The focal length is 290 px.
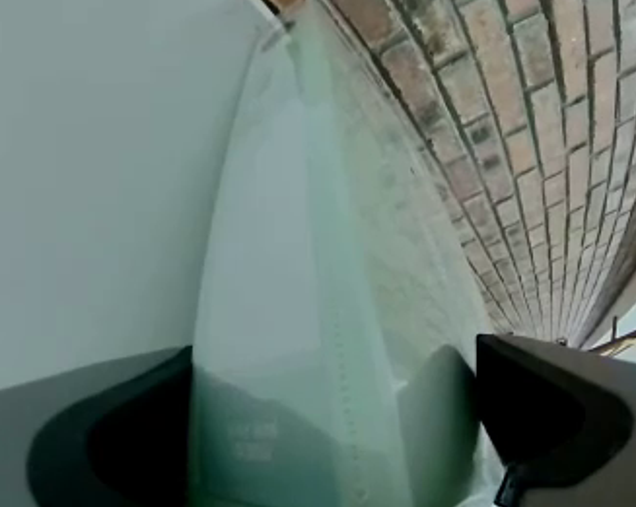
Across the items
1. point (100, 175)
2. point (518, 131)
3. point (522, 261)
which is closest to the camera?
point (100, 175)

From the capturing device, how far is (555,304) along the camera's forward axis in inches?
47.58

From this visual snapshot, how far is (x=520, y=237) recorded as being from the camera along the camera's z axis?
26.39 inches

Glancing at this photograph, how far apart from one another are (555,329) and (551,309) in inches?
27.97

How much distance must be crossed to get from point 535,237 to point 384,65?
2.139 feet

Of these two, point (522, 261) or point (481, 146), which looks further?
point (522, 261)

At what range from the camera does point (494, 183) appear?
1.641 ft

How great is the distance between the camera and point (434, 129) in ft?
1.306

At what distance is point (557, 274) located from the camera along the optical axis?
0.905 meters

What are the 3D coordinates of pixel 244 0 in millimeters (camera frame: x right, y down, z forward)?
(-74, -234, 212)

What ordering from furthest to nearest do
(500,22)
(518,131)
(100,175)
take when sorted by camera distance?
1. (518,131)
2. (500,22)
3. (100,175)

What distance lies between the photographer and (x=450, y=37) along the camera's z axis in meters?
0.276

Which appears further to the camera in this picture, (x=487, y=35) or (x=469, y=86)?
(x=469, y=86)

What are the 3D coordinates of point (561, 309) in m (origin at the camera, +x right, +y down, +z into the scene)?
(1.303, 0.351, 1.324)

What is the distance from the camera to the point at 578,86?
309 millimetres

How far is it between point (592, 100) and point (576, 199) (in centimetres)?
29.7

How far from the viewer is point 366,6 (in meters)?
0.252

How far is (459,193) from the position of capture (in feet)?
1.722

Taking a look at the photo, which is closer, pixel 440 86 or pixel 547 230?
pixel 440 86

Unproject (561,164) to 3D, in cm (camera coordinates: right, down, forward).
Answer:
(47.3, -16.0, 45.0)

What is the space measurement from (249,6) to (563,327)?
2.505m

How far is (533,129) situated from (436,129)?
0.178 meters

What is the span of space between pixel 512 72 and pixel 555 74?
7.7 centimetres
